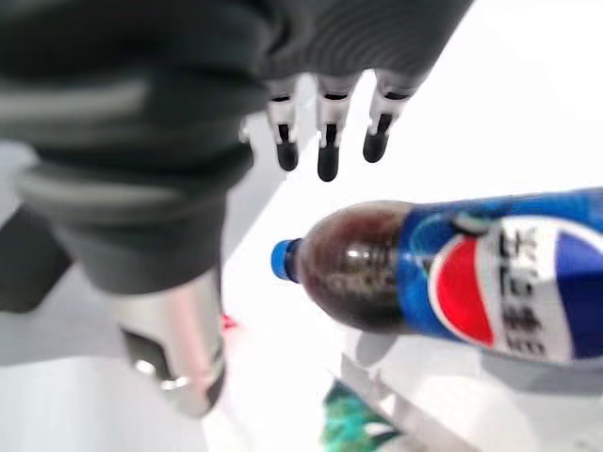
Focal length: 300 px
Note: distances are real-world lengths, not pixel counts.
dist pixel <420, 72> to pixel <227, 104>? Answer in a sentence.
In the real scene, pixel <420, 72> and pixel <227, 104> are separated by 2.5 in, point to point.
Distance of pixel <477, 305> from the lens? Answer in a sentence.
The camera sees pixel <477, 305> at a depth of 3.4 in.
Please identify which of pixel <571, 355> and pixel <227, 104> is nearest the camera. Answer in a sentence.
Out of pixel <571, 355> and pixel <227, 104>, closest to the camera is pixel <227, 104>.
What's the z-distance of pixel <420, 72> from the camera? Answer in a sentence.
Seen from the camera, pixel <420, 72> lies at a depth of 3.3 in.
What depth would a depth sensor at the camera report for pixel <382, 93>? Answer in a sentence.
The estimated depth of pixel <382, 93> from the camera is 4.8 in.
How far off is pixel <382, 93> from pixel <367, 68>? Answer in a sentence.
The distance of pixel <367, 68> from pixel <382, 93> is about 1.7 in.
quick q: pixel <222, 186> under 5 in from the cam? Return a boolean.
True
